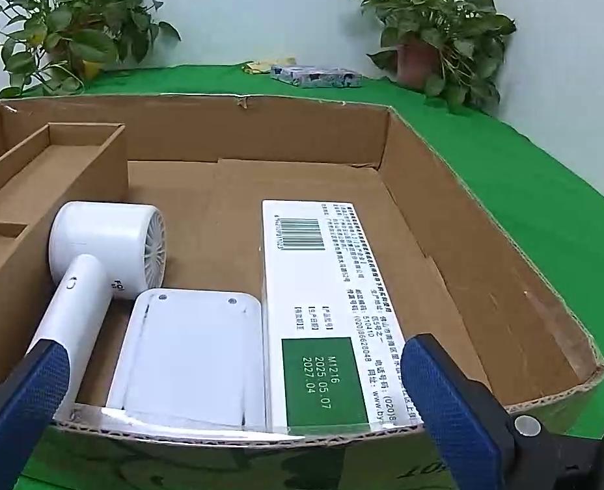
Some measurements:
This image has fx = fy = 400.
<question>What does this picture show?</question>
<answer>It shows a robot gripper's view of a cardboard box containing several white items, set on a green surface with potted plants in the background.</answer>
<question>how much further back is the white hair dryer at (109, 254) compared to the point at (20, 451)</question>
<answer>12.3 cm.</answer>
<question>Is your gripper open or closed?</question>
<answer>My gripper is open.</answer>
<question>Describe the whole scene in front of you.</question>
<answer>An open cardboard box sits on a green-covered surface, holding a white hair-dryer-shaped device, a flat white plastic item, a white carton with a green panel and printed text, and a smaller cardboard compartment on the left. Two dark blue textured gripper fingers reach in from the lower corners. Behind the box are two leafy green plants and some small items near a pale wall.</answer>
